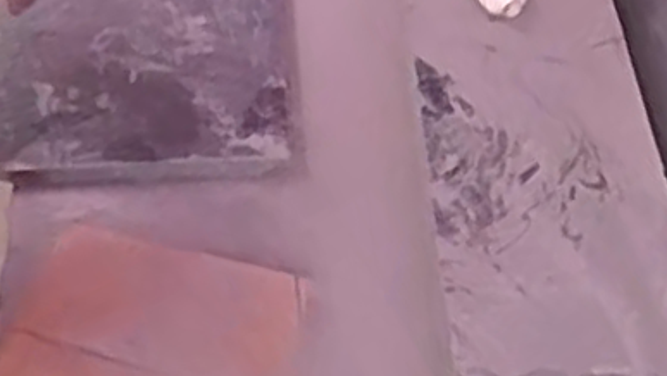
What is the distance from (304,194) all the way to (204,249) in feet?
0.298

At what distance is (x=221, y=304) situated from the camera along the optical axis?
69.4 centimetres

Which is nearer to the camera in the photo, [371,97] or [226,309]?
[226,309]

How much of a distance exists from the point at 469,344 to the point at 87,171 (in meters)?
0.322

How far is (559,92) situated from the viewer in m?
0.716

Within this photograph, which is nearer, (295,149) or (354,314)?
(354,314)

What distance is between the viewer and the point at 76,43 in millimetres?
846

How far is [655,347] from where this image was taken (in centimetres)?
57.7

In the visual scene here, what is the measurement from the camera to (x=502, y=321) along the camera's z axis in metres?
0.596

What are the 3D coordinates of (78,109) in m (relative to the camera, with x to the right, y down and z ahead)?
(-0.187, -0.057, 0.802)

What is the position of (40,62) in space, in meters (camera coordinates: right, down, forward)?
(-0.221, -0.094, 0.828)

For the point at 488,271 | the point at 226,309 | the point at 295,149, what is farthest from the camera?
the point at 295,149

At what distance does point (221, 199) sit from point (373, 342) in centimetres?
16.1

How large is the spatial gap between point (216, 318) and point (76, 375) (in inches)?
3.62

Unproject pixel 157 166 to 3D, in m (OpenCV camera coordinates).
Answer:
(-0.124, -0.015, 0.766)

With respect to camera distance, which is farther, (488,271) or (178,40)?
(178,40)

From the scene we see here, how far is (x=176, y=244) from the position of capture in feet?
2.414

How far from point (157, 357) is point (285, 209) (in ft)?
0.501

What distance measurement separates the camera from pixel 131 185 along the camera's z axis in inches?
30.05

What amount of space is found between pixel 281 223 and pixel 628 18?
28.8 cm

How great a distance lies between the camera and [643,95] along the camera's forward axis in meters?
0.709

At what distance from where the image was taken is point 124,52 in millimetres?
841

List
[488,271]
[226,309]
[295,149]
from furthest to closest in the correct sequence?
[295,149] > [226,309] > [488,271]
